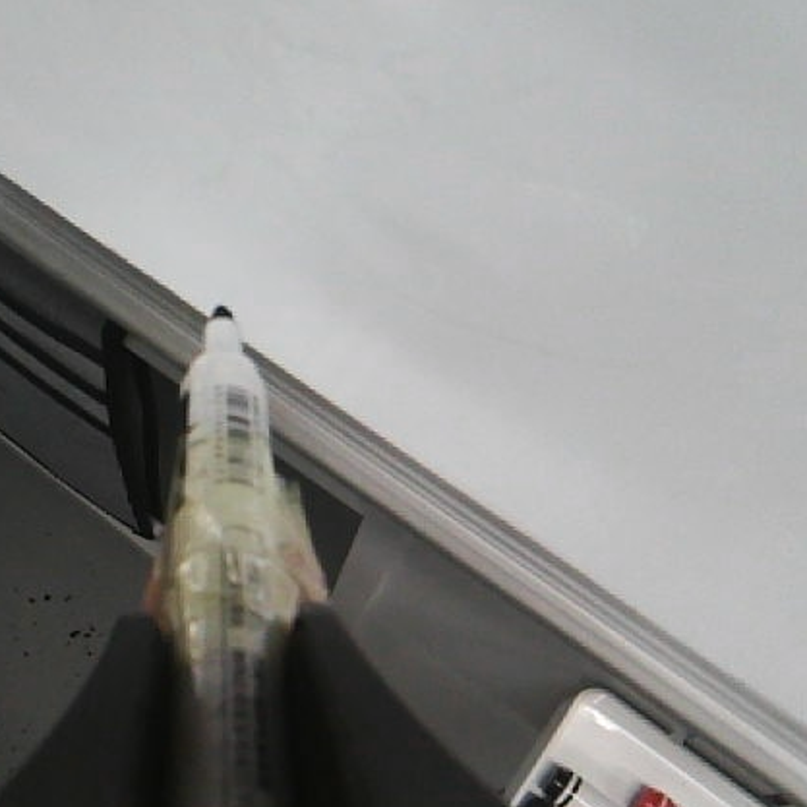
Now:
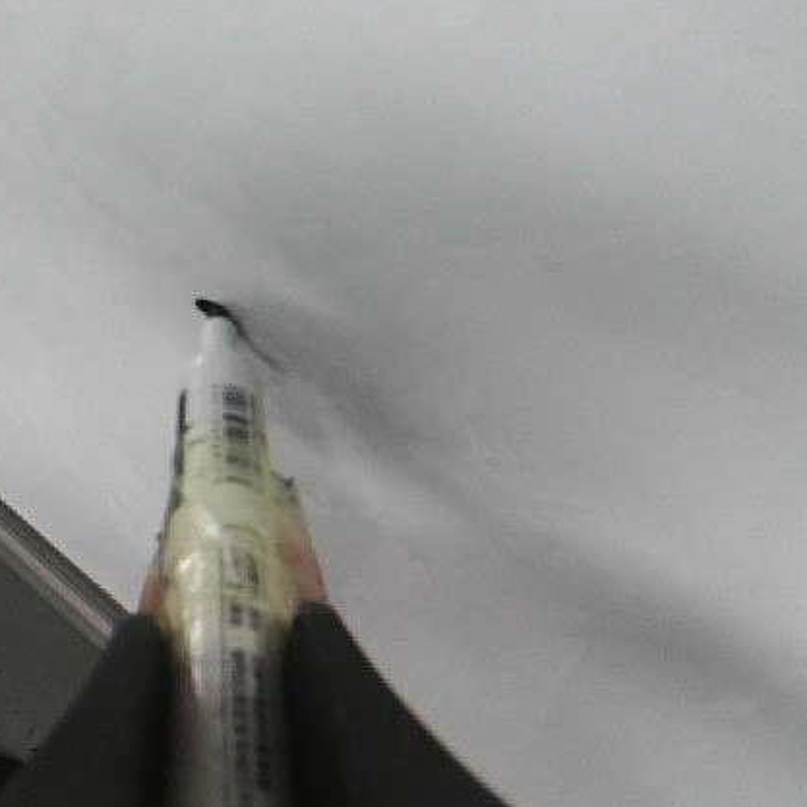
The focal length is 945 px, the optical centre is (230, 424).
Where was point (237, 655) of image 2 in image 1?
moved
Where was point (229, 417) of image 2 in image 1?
moved
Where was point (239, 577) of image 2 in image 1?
moved
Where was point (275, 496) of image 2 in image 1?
moved
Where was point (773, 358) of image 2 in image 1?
out of view
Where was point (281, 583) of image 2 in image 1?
moved
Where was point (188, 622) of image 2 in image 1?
moved
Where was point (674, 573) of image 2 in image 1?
[566, 8]
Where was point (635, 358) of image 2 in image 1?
out of view
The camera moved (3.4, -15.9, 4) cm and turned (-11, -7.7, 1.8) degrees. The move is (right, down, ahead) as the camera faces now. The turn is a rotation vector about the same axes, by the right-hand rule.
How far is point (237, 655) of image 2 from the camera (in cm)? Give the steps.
In image 1: it moved, so can't triangulate
Depth by eye ≈ 10.3 cm
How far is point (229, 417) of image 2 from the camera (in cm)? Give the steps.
In image 1: it moved, so can't triangulate
Depth by eye ≈ 14.0 cm
